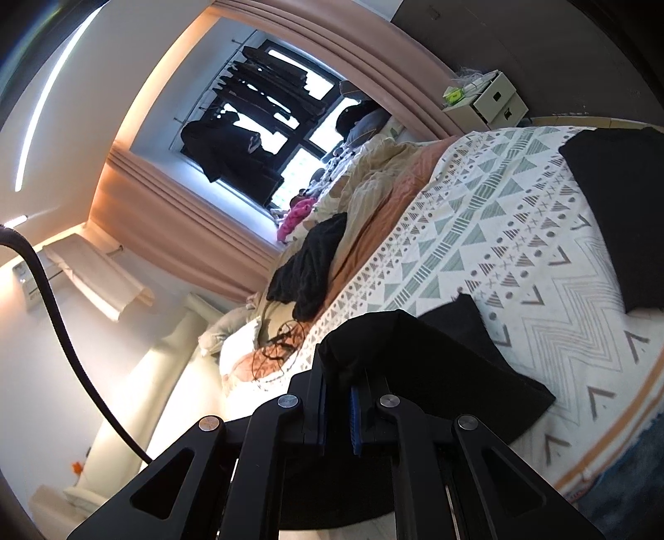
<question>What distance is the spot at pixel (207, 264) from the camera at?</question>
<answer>171.5cm</answer>
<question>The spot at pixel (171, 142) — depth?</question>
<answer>175.4cm</answer>
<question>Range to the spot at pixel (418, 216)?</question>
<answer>77.8cm</answer>
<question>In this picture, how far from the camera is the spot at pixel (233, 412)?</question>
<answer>103.4cm</answer>
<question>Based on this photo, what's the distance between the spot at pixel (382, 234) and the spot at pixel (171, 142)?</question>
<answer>221.2cm</answer>
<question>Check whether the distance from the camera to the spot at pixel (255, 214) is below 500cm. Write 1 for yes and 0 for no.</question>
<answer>1</answer>
